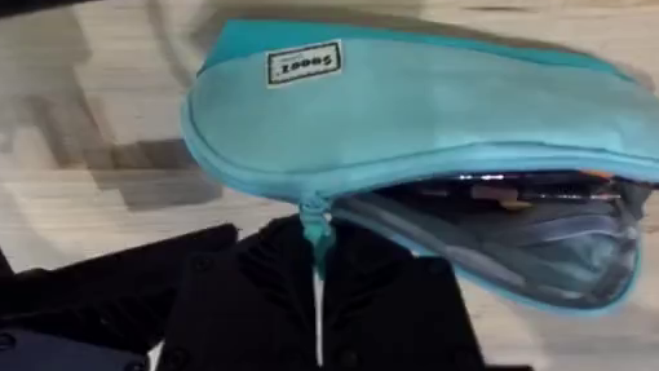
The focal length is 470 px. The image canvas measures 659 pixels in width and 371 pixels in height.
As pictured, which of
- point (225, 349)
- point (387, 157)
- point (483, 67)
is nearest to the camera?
point (225, 349)

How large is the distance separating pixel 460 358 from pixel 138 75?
22.2cm

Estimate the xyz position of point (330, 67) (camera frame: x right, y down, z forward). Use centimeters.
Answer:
(0.0, -5.1, 20.4)

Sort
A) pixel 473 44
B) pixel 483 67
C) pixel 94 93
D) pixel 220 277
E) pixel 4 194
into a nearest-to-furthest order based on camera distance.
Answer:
pixel 220 277 < pixel 483 67 < pixel 473 44 < pixel 94 93 < pixel 4 194

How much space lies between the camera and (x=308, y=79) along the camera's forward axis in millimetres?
202

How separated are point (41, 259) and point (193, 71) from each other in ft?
0.578

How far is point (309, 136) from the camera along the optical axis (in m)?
0.202

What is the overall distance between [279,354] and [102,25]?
0.211 metres

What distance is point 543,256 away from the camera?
0.772ft

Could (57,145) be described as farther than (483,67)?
Yes

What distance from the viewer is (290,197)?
195mm

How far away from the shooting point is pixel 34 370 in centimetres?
17.0

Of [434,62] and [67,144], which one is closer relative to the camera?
[434,62]

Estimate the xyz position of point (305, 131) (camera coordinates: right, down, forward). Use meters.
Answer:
(-0.010, -0.023, 0.204)

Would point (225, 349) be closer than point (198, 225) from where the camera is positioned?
Yes

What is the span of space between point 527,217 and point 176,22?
0.677ft

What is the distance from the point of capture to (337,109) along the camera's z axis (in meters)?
0.205

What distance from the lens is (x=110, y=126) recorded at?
0.883 ft

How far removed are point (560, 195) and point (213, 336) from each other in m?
0.198

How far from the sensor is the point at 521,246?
0.781 feet

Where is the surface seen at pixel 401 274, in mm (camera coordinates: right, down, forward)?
(20, 26, 135)

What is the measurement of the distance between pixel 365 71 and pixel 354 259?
0.296 ft

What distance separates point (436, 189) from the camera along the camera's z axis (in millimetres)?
236
